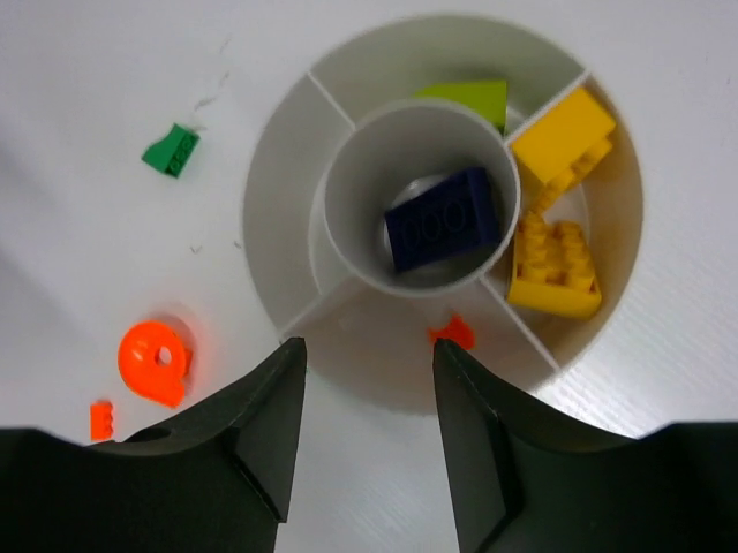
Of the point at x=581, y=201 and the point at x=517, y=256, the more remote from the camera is the point at x=581, y=201.
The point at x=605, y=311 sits 16 centimeters from the camera.
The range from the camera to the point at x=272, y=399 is 10 centimeters.
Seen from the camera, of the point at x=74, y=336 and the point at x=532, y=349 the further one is the point at x=74, y=336.
